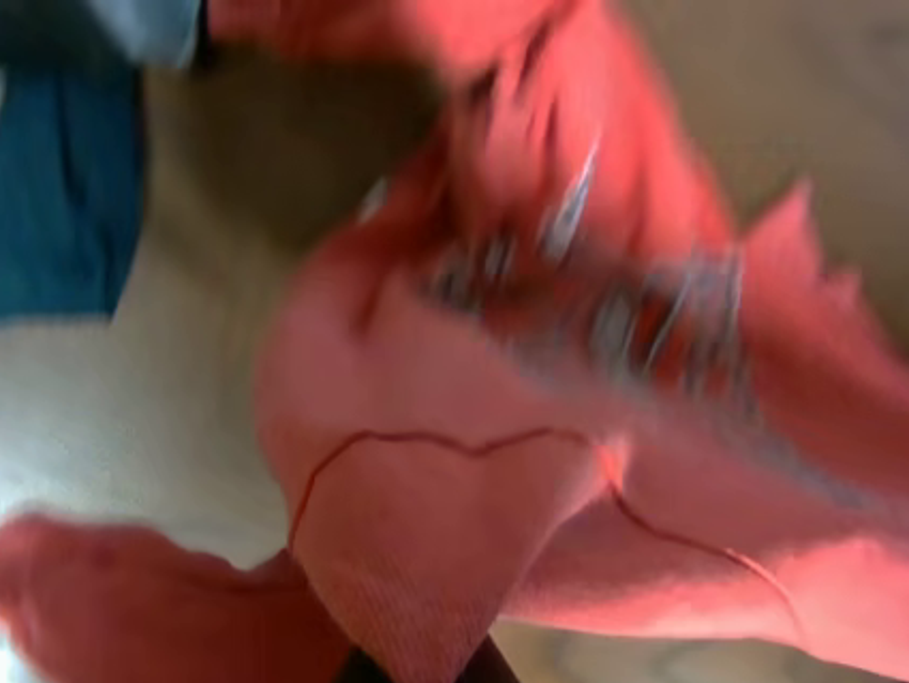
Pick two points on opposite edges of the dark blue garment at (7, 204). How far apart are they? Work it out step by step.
Physical size ~ 7.9 cm
Edge pixels: (6, 101), (10, 318)
Apparent size = sqrt((10 - 6)**2 + (318 - 101)**2) = 217 px
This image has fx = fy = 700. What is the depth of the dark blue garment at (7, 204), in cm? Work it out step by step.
Distance from the camera = focal length * physical size / apparent size = 700 * 7.9 / 217 = 25.5 cm
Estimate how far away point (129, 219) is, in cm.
28.3
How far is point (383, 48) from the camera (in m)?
0.347
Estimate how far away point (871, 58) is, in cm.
48.9
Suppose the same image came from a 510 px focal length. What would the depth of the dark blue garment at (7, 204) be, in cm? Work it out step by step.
Distance from the camera = focal length * physical size / apparent size = 510 * 7.9 / 217 = 18.6 cm
